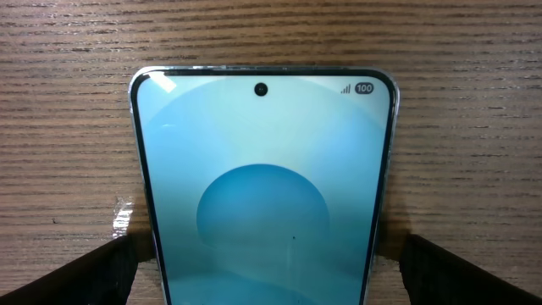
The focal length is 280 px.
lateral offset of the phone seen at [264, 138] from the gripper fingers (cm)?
left by 0.1 centimetres
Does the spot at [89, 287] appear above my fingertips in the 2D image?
no
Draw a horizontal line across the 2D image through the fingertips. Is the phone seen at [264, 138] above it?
yes
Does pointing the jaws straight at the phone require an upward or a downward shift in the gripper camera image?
up
